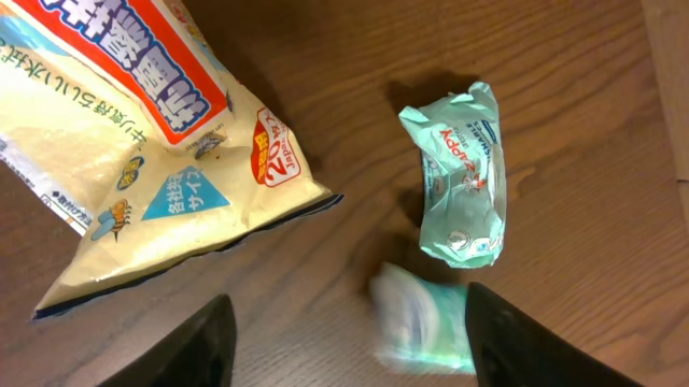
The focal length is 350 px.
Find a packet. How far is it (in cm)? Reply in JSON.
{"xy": [453, 127], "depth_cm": 20.9}
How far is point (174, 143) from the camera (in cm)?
15.3
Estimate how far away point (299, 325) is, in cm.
21.5
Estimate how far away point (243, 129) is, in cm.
15.6
